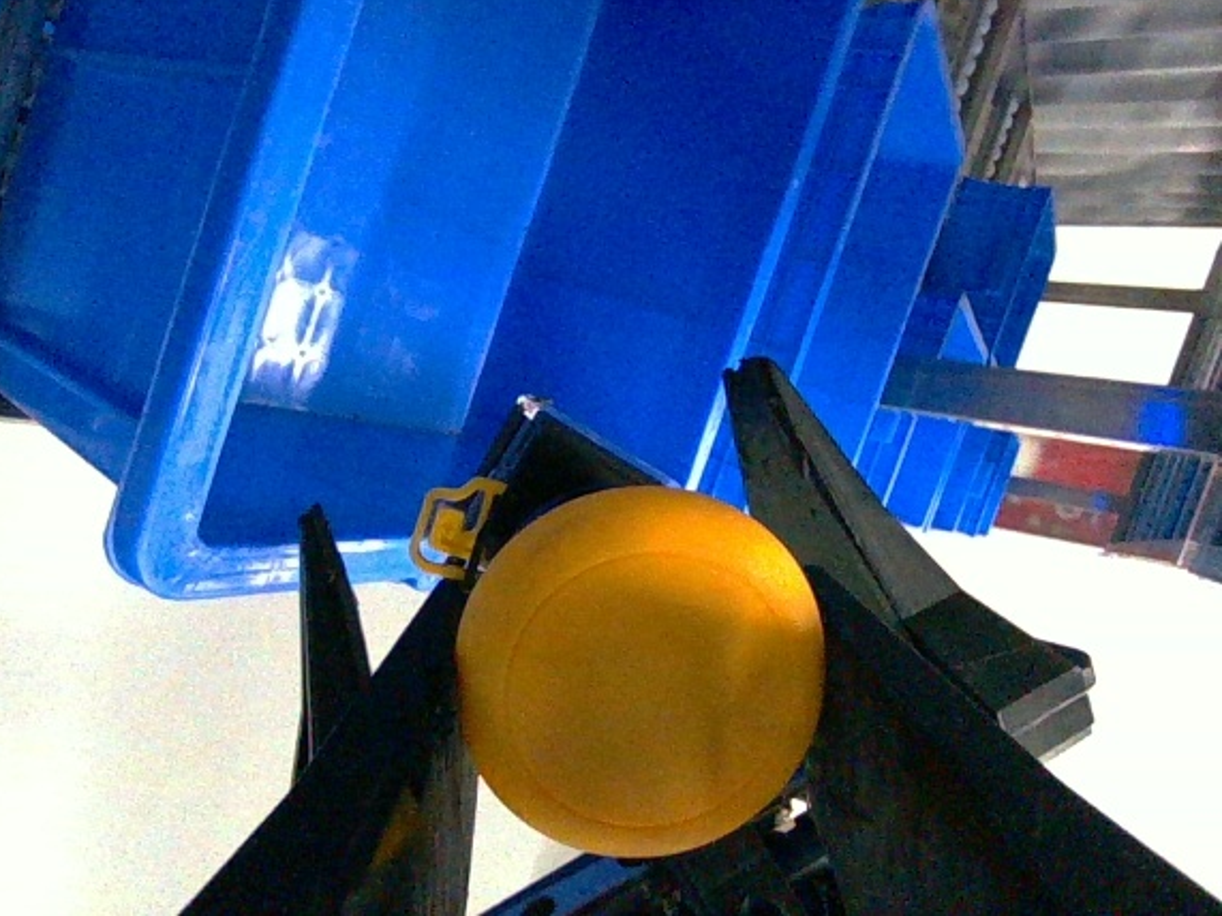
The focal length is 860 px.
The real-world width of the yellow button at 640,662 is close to 1.4 in.
